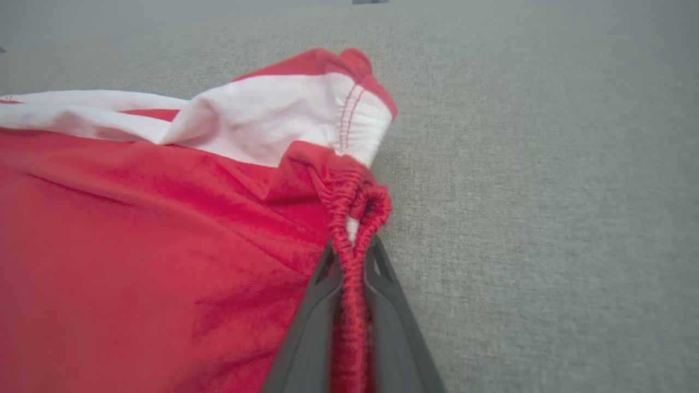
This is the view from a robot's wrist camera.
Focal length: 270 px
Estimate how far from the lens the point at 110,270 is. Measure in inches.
4.3 inches
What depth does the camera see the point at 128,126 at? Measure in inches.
5.5 inches
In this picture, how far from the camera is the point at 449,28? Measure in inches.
7.5 inches
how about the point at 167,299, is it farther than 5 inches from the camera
No
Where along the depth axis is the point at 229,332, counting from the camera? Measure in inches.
3.7 inches
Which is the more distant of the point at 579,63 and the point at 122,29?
The point at 122,29
